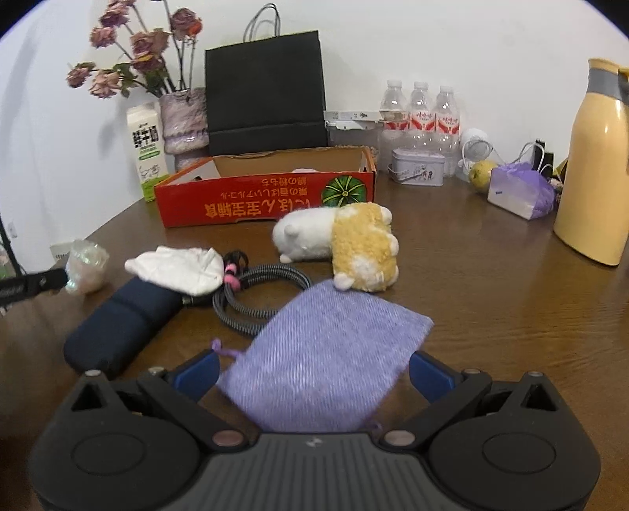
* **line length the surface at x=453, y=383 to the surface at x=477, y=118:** 71.7 centimetres
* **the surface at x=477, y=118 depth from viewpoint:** 54.4 centimetres
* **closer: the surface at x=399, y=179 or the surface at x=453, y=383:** the surface at x=453, y=383
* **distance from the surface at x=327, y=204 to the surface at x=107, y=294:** 29.4 centimetres
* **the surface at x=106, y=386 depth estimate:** 6.7 centimetres
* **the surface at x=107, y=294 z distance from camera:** 27.2 centimetres
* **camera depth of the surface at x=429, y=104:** 54.1 centimetres
